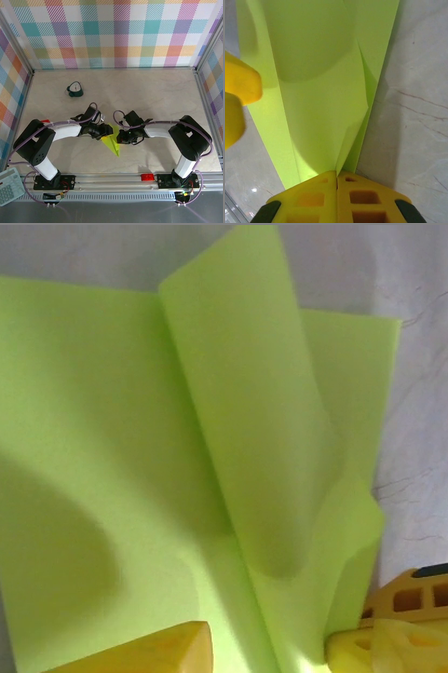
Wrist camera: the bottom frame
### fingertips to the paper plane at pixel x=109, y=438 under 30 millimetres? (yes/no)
No.

